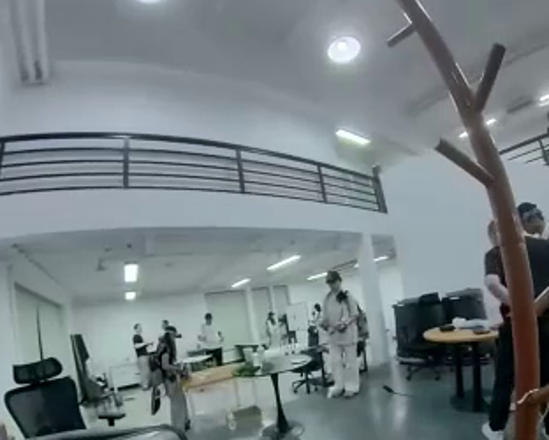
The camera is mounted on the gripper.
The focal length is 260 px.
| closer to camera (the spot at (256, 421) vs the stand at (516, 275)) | stand at (516, 275) |
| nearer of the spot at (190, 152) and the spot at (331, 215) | spot at (190, 152) |
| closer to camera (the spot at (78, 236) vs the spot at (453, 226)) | spot at (78, 236) |
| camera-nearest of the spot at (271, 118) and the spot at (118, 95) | spot at (118, 95) |
